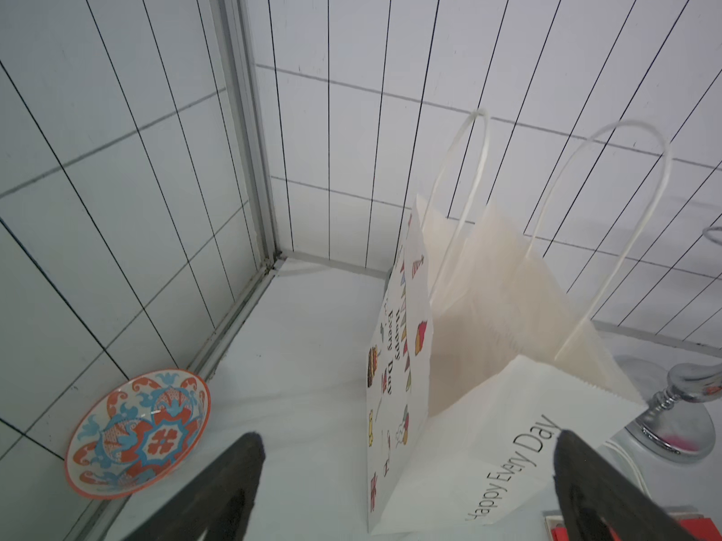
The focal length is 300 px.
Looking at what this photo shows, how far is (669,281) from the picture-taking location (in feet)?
1.507

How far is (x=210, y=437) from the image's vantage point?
1.215ft

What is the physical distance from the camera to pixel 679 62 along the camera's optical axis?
0.300m

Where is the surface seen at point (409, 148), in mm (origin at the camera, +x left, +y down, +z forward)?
(-74, -167, 439)

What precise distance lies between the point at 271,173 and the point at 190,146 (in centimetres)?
13.3

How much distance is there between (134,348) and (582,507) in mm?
445

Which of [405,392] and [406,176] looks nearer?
[405,392]

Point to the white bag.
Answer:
(511,421)

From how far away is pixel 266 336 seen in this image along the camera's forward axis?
1.535 ft

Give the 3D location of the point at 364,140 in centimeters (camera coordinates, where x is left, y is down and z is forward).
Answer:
(-0.9, -17.8, 44.7)

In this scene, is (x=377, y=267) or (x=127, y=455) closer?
(x=127, y=455)

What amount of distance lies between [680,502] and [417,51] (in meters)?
0.620

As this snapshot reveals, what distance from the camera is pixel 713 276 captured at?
43.5 cm

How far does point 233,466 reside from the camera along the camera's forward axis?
8.4 cm

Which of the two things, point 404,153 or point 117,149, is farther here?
point 404,153

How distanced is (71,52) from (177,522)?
33.5cm

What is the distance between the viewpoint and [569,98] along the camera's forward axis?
1.148 feet

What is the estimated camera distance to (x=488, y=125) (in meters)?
0.383
